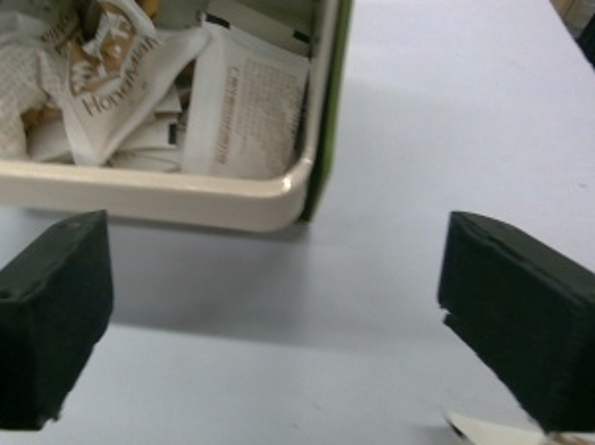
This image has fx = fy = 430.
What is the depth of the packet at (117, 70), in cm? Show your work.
True size ≈ 5.4 cm
Edges: (73, 152), (147, 17)
Size in the image = sqrt((147 - 73)^2 + (152 - 17)^2) = 154 px
Depth = focal length * true size / size in the image = 430 * 5.4 / 154 = 15.1 cm
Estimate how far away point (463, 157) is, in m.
0.214
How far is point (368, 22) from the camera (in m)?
0.297
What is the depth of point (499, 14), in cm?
29.5
